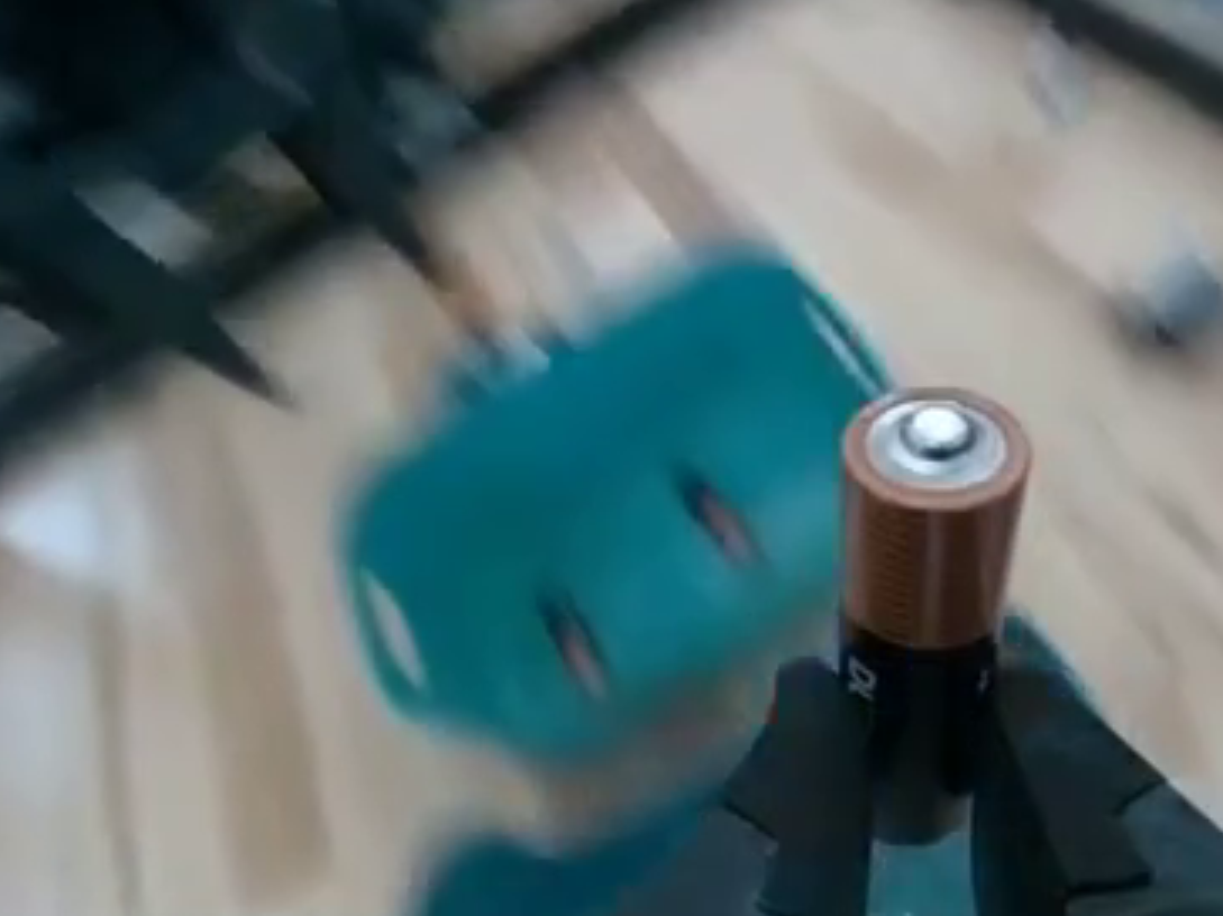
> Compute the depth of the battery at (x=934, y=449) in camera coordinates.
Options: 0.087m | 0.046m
0.087m
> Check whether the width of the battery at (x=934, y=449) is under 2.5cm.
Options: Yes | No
Yes
